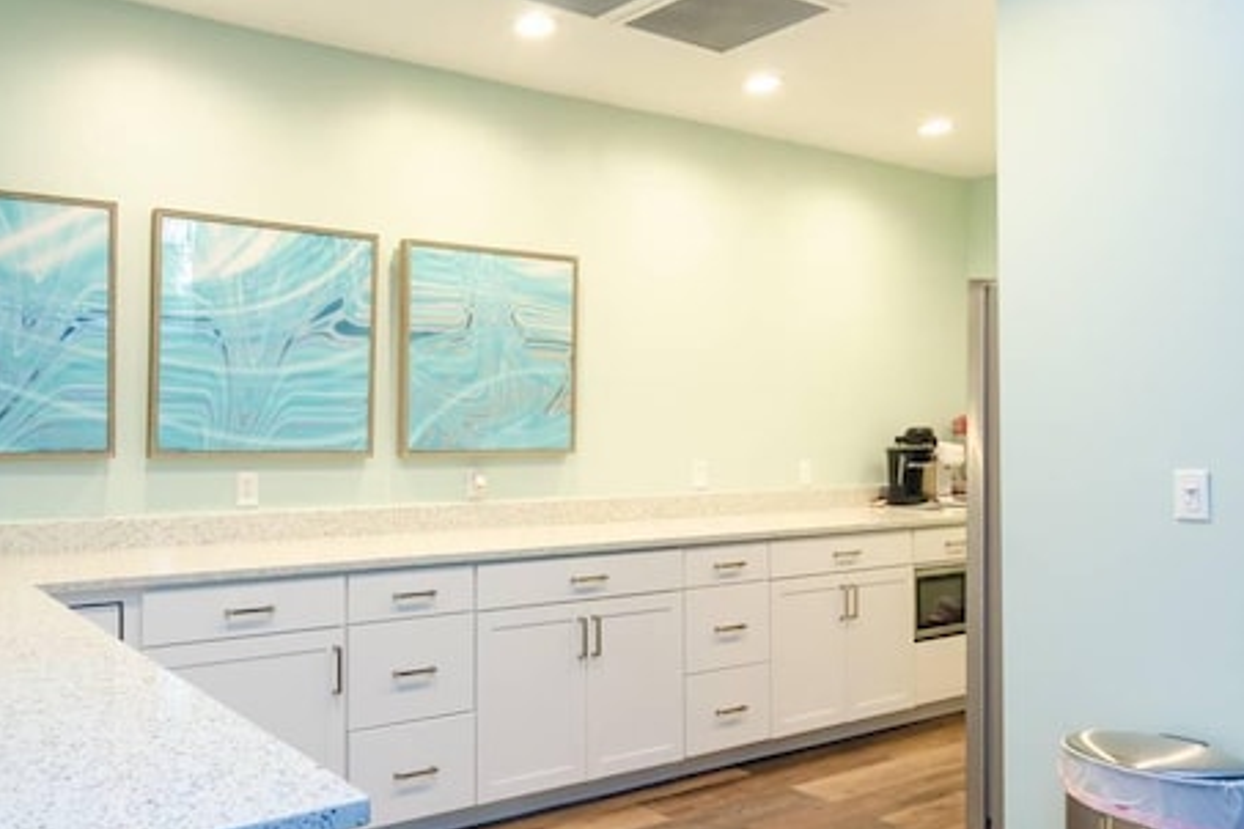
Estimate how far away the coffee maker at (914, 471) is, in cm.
500.8
